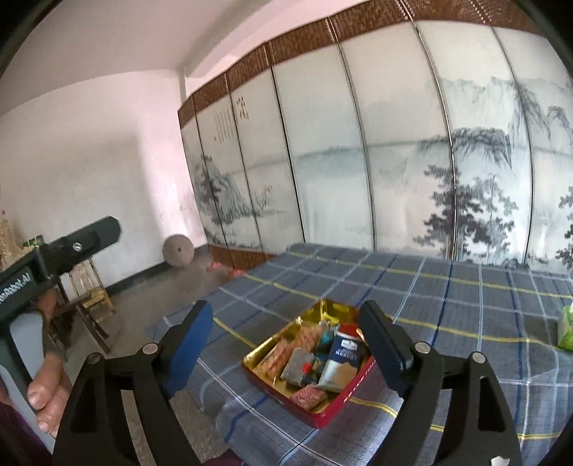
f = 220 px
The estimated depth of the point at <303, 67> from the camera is 1054 millimetres.
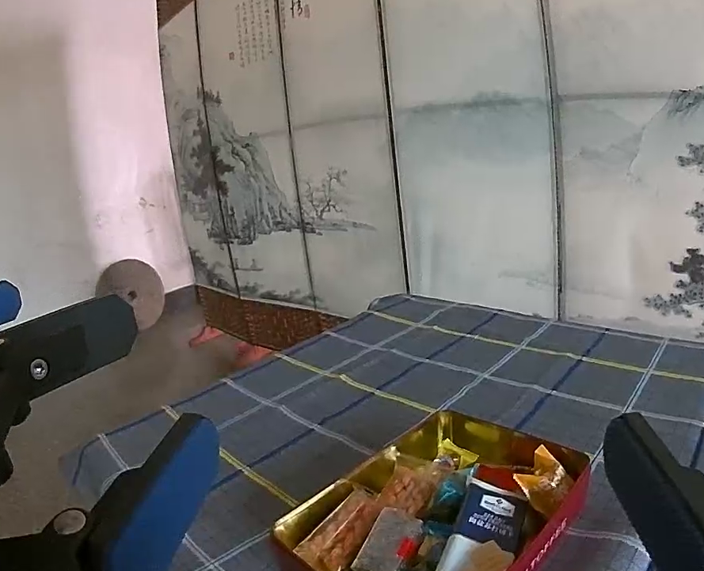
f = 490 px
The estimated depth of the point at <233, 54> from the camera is 1823 millimetres.
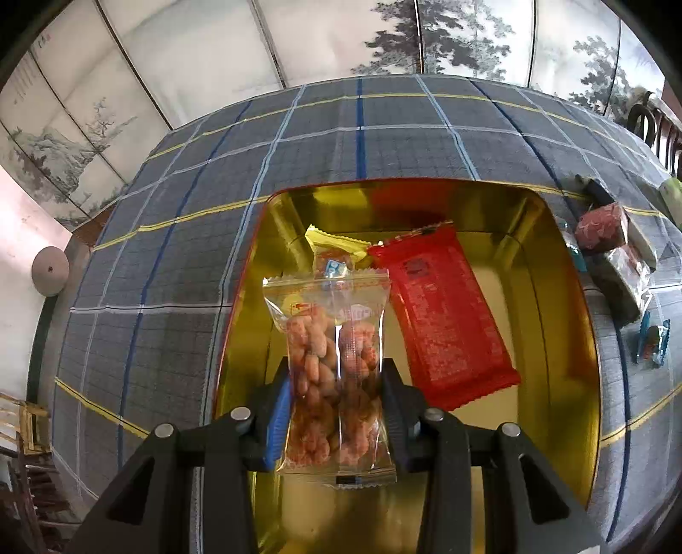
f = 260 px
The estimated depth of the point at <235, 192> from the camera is 240 millimetres.
